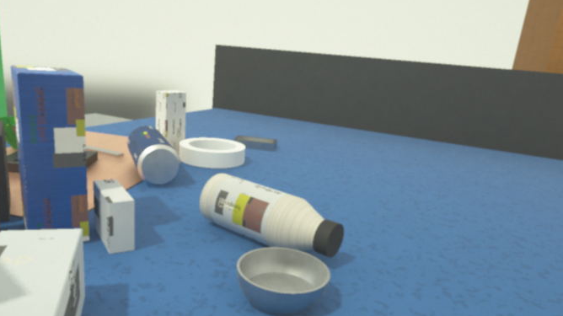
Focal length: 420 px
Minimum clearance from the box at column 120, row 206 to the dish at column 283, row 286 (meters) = 0.102
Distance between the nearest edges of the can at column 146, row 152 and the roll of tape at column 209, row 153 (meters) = 0.025
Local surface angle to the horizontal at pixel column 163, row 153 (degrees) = 89
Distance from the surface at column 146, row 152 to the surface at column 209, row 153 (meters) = 0.132
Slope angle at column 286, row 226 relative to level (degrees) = 73
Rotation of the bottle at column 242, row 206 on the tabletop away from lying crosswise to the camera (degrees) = 36
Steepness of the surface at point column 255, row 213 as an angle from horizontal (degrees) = 69
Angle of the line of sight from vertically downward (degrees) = 77
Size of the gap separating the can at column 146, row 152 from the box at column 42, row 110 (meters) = 0.100
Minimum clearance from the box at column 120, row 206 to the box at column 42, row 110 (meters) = 0.011
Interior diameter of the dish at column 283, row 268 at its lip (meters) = 0.064
